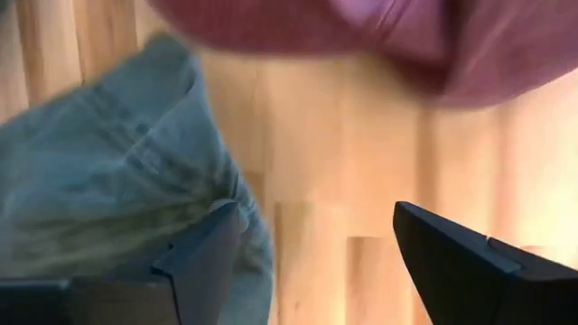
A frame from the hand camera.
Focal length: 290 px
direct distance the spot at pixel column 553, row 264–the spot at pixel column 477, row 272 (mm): 16
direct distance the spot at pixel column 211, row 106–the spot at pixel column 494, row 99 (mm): 164
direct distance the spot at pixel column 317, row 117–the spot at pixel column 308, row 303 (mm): 120
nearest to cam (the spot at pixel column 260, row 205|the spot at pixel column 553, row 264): spot at pixel column 553, row 264
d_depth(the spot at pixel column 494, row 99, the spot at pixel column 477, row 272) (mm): 94
